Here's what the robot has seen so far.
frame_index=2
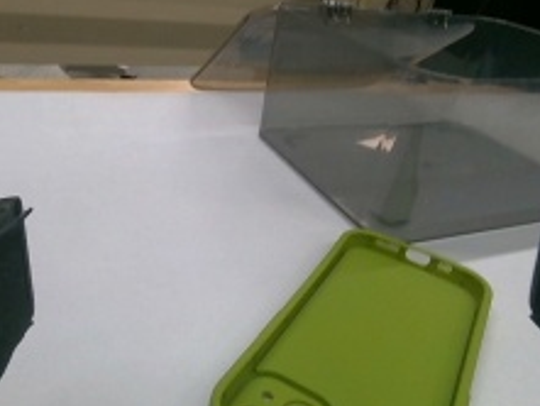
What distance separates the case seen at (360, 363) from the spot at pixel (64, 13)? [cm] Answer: ~137.4 cm
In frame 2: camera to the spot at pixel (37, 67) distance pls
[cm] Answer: ~145.1 cm
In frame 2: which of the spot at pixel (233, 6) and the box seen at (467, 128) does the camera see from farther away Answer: the spot at pixel (233, 6)
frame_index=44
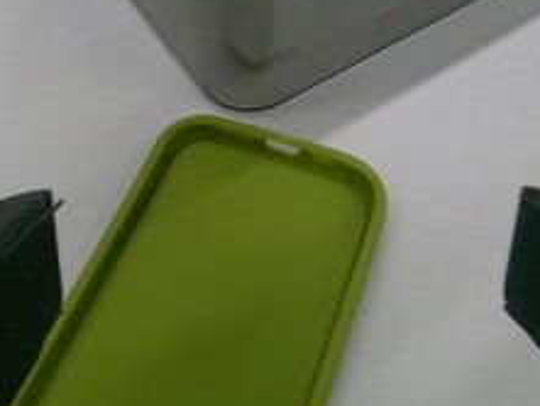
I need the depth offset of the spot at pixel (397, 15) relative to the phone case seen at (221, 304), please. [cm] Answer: ~3.7 cm
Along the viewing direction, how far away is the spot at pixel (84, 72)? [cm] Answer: ~20.3 cm
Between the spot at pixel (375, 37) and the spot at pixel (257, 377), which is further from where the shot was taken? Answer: the spot at pixel (375, 37)
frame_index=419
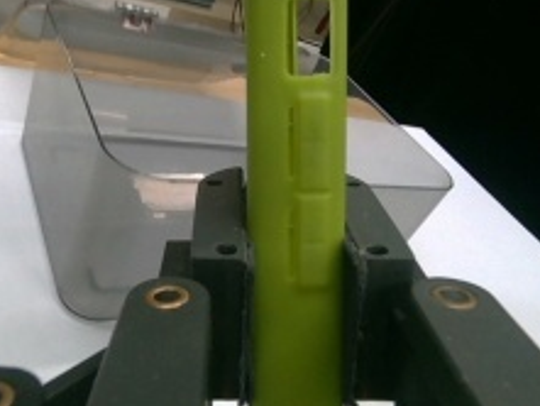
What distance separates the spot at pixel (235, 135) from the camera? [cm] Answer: ~46.6 cm
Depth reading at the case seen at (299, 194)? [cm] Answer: ~8.4 cm
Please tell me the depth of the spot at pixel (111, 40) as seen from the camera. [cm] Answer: ~33.9 cm
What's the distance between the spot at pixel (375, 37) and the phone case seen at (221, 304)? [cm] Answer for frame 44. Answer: ~11.3 cm
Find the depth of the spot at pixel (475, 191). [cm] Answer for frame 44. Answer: ~18.0 cm
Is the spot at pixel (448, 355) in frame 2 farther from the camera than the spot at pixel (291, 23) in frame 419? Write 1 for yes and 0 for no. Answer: 1
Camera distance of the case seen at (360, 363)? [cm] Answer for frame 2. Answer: ~22.1 cm
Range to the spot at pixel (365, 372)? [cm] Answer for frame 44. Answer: ~15.2 cm
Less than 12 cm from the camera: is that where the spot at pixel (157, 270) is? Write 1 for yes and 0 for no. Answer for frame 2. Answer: 0
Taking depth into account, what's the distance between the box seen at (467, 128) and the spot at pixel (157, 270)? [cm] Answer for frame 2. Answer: ~17.3 cm
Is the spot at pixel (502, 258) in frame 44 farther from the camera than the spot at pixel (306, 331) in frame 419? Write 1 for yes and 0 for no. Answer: 1
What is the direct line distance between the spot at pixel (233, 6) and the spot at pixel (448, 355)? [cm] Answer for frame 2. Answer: ~144.0 cm
